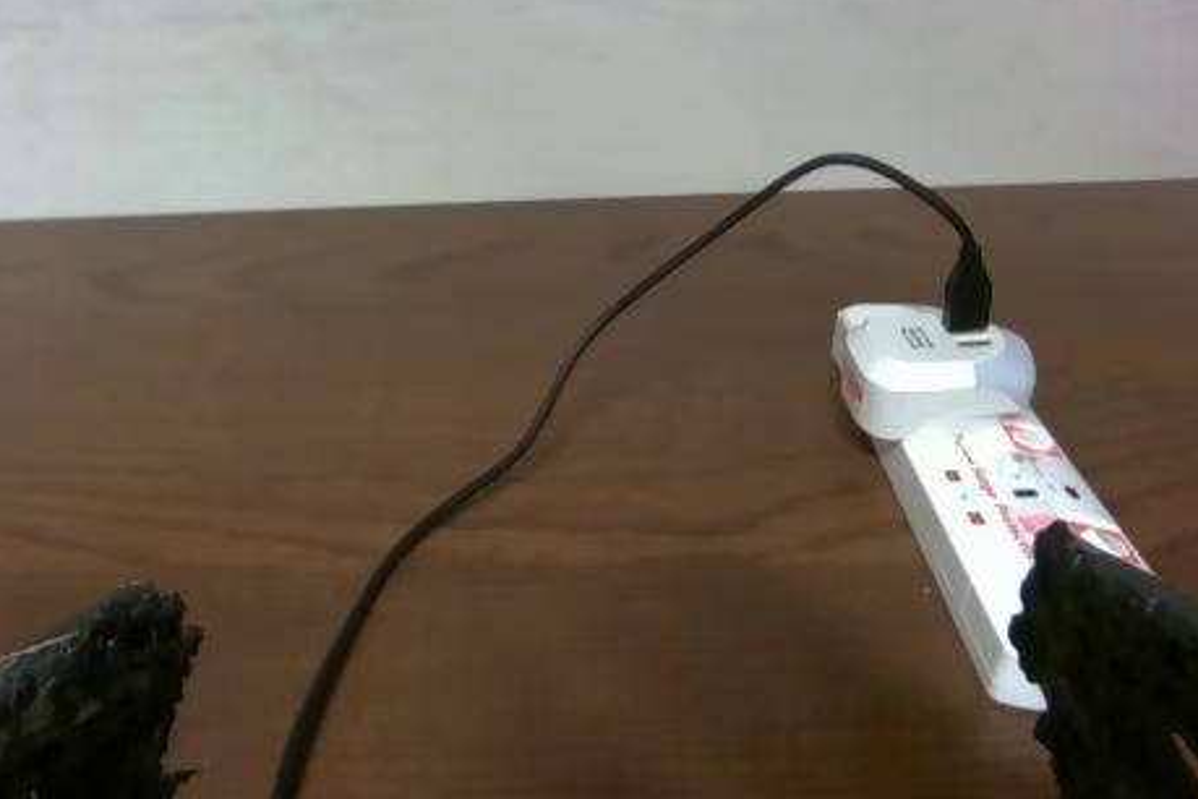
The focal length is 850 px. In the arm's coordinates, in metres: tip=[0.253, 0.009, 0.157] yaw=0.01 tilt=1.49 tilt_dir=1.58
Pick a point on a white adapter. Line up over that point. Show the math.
White adapter: at (938, 390)
Where the gripper would land: below the picture
Offset right in the picture ~ 0.135 m
Offset up in the picture ~ 0.203 m
Picture right, in the arm's axes = (cos(yaw), sin(yaw)) = (cos(0.01), sin(0.01)) = (1.000, 0.010)
Picture up, in the arm's axes = (-sin(yaw), cos(yaw)) = (-0.010, 1.000)
Move = offset right * picture right + offset up * picture up = 0.135 * (1.000, 0.010) + 0.203 * (-0.010, 1.000) = (0.133, 0.204) m
New position = tip + move = (0.253, 0.009) + (0.133, 0.204) = (0.386, 0.213) m
Distance to move = sqrt(0.133**2 + 0.204**2) = 0.244 m
Lined up already (within 0.02 m)? 0.244 >= 0.02, so no
